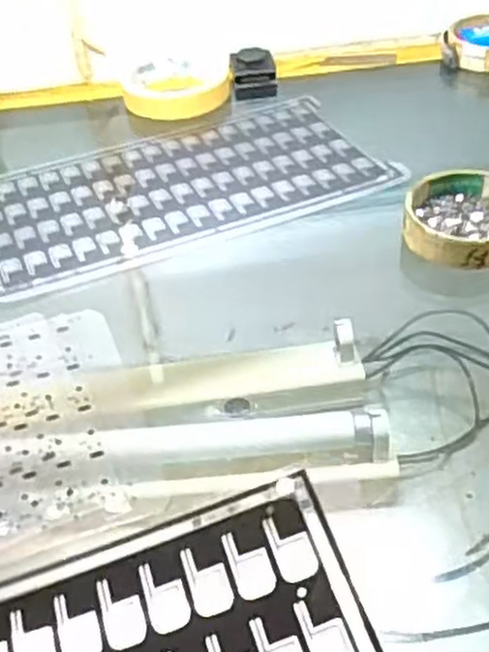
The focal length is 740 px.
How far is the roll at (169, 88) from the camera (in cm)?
68.5
